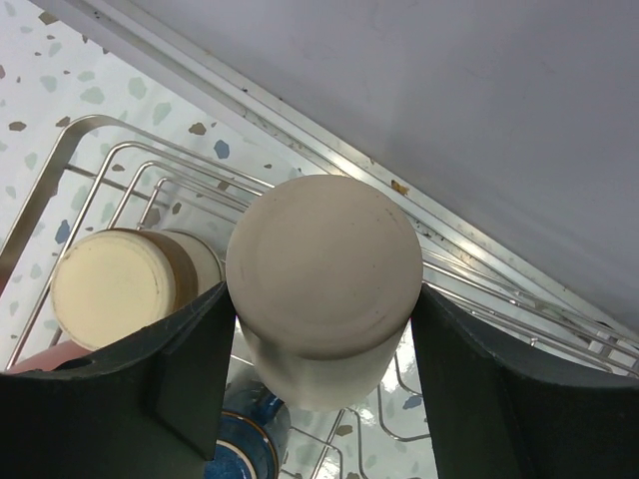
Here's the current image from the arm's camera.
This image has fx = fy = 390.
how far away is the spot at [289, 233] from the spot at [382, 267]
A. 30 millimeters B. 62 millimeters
A. 30 millimeters
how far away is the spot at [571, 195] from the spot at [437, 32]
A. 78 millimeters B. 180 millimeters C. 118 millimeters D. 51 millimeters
C. 118 millimeters
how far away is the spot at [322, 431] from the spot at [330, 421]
10 millimeters
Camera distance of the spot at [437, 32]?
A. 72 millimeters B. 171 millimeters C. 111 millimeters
B. 171 millimeters
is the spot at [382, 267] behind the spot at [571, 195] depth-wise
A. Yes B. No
B. No
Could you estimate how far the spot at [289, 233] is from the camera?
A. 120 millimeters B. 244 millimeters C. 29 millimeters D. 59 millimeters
A. 120 millimeters
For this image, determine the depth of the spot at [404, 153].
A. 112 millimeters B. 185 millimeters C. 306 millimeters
C. 306 millimeters
